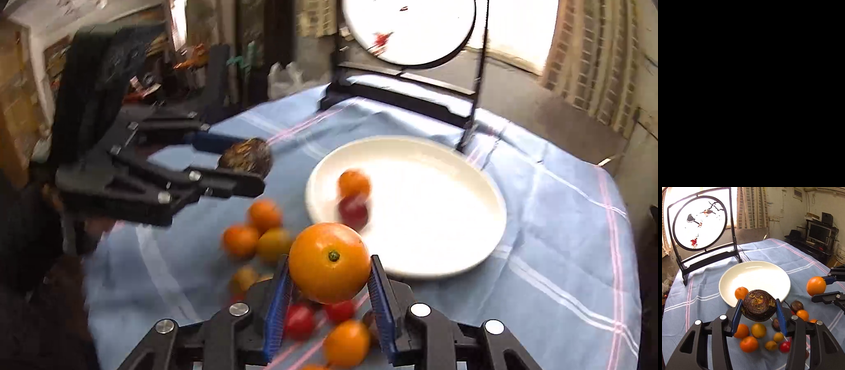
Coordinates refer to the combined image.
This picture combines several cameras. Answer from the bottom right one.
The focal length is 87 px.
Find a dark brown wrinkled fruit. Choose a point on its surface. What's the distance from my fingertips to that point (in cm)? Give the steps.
Where the fingertips would meet: at (758, 302), depth ≈ 13.1 cm
Dark brown wrinkled fruit: at (759, 305), depth ≈ 9.9 cm
Forward = object depth − fingertip depth = 9.9 − 13.1 = -3.2 cm
Right of the fingertips ≈ 0.1 cm
Down from the fingertips ≈ -0.5 cm
Straight-line distance = √(forward² + right² + down²) = √((-3.2)² + 0.1² + (-0.5)²) = 3.2 cm
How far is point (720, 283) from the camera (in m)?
0.293
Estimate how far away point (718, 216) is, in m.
0.316
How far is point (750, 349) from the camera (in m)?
0.141
